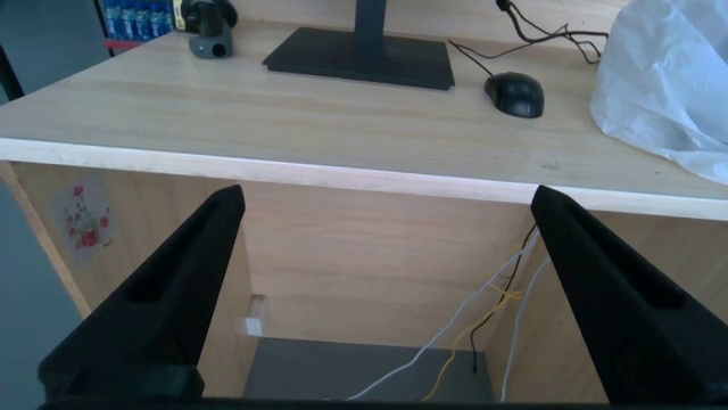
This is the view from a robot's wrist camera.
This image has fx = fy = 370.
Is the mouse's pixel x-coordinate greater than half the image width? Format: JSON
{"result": "yes"}

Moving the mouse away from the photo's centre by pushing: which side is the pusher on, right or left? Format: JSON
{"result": "left"}

